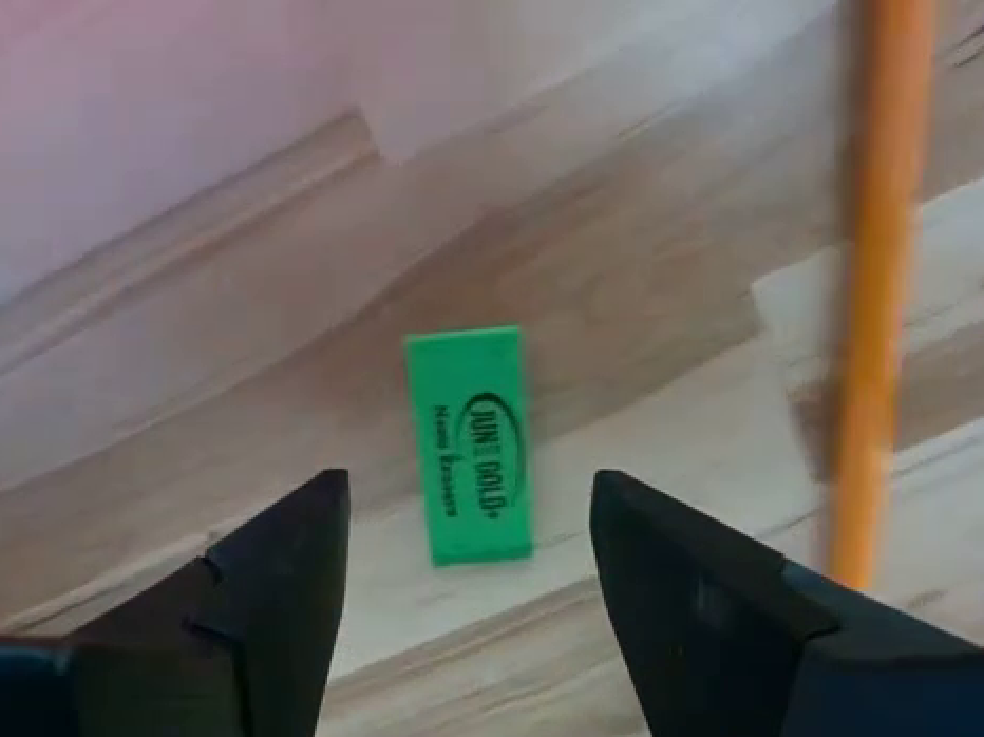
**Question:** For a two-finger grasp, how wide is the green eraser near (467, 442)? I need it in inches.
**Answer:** 0.8 in.

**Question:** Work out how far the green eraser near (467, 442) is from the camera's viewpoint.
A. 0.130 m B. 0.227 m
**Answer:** A.

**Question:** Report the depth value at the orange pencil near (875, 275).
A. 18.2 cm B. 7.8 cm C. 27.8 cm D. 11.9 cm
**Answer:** D.

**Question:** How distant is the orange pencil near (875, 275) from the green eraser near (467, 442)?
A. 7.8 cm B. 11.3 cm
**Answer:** A.

